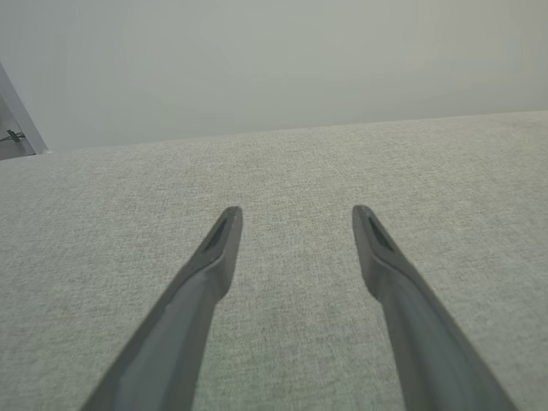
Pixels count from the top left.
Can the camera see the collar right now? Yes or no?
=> No.
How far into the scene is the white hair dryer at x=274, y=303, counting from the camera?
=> Not in view.
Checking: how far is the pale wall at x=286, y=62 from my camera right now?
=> About 456 mm.
